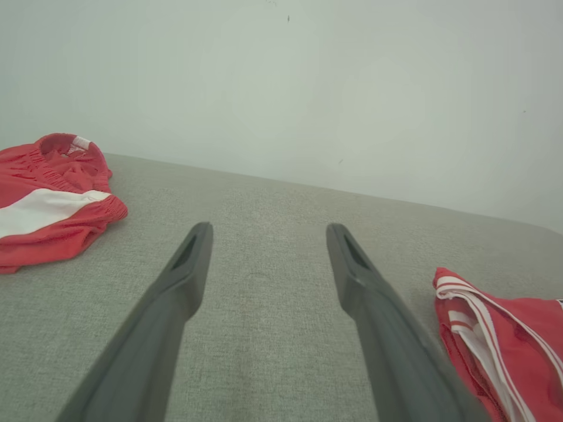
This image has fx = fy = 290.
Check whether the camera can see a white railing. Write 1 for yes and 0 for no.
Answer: 0
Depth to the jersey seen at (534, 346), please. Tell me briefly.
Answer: Close to 8.6 inches.
